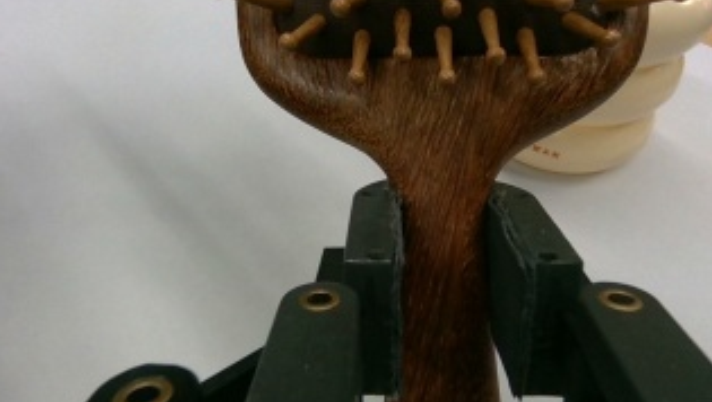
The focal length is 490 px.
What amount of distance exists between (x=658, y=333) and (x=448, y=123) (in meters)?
0.044

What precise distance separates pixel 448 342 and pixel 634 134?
21.1cm

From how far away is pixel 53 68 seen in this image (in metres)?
0.320

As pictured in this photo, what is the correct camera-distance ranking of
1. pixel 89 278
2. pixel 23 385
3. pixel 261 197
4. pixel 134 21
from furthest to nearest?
pixel 134 21, pixel 261 197, pixel 89 278, pixel 23 385

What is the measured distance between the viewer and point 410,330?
0.271ft

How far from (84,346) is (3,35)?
25.9 centimetres

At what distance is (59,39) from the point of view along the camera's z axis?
0.342 meters

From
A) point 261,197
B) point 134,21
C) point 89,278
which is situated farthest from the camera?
point 134,21

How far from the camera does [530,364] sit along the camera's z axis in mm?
71

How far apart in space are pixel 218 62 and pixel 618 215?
0.259 m

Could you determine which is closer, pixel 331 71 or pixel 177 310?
pixel 331 71

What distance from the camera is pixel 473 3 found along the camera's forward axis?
0.080 m

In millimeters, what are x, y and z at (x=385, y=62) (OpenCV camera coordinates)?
(5, -24, 85)

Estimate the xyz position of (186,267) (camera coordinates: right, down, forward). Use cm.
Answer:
(-7.3, 2.9, 22.1)

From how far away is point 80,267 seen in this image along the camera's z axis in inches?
8.73

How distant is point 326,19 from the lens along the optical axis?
0.085m

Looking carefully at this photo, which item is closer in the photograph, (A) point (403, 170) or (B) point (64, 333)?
(A) point (403, 170)

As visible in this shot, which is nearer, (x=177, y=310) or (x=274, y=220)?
(x=177, y=310)

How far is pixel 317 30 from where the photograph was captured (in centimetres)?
8.4

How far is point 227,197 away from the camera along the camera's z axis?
0.248m

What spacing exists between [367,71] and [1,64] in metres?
0.332

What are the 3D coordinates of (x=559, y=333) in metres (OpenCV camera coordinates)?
(0.030, 0.019, 0.070)
